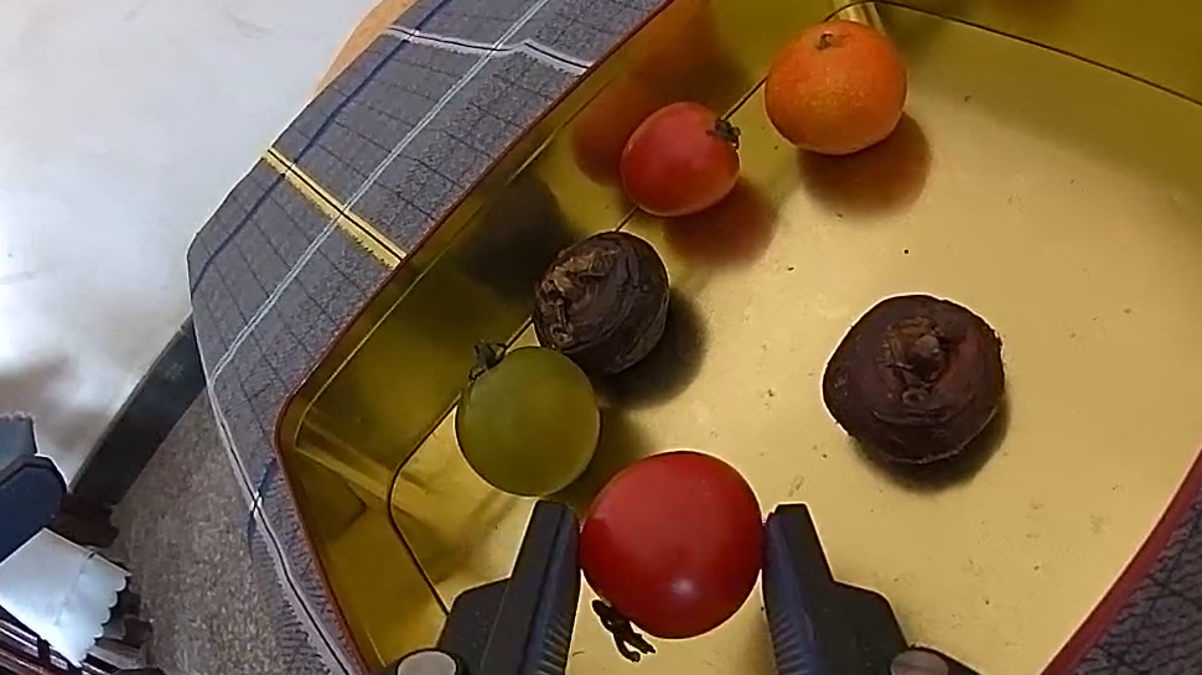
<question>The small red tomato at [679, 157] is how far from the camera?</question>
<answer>The depth is 20.7 cm.</answer>
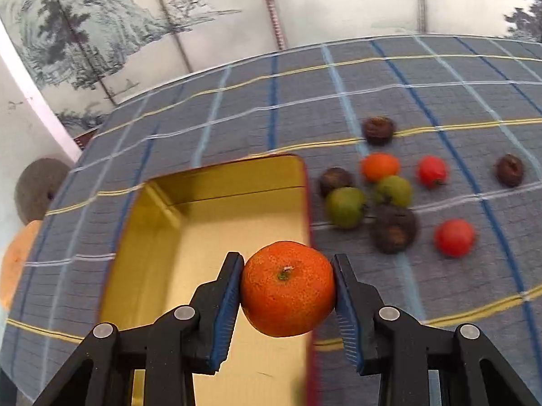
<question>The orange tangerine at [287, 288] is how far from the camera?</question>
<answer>The depth is 9.5 cm.</answer>
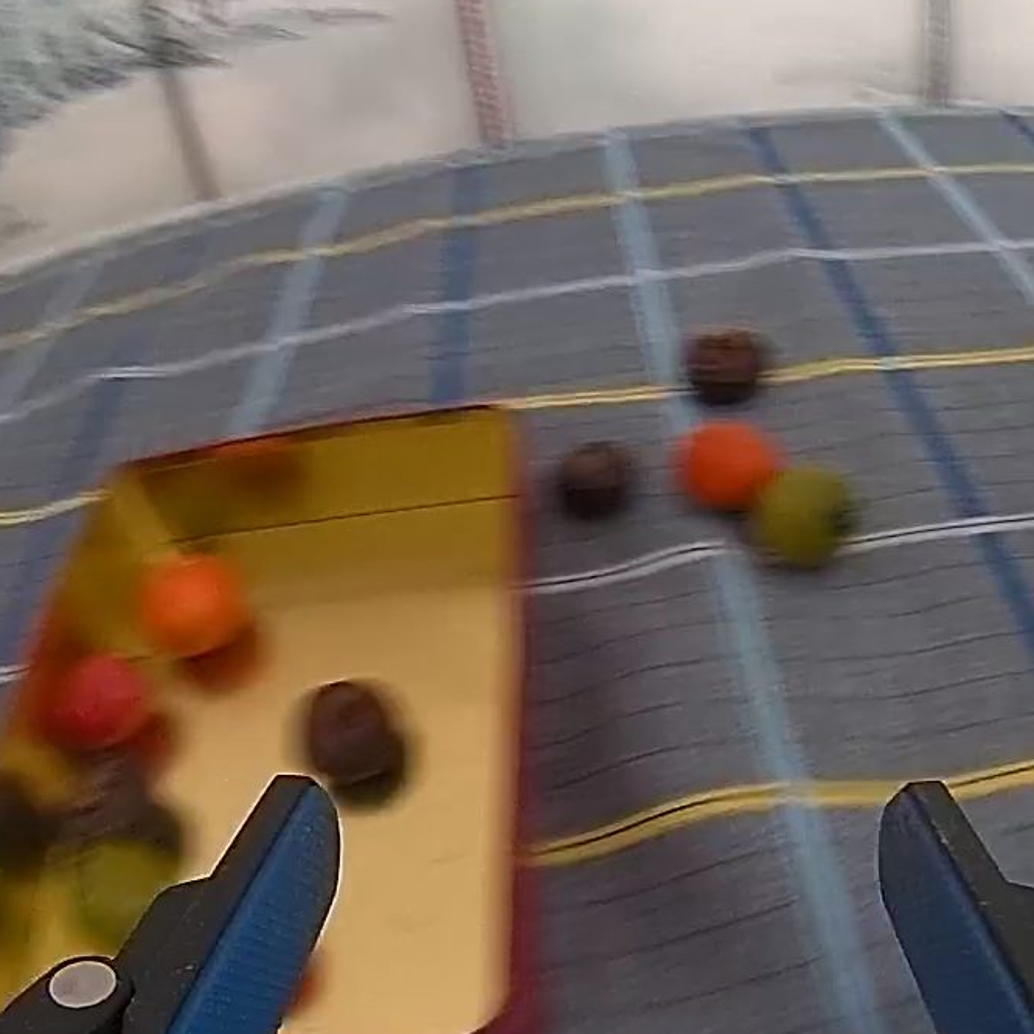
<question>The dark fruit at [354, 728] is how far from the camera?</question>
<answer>The depth is 29.4 cm.</answer>
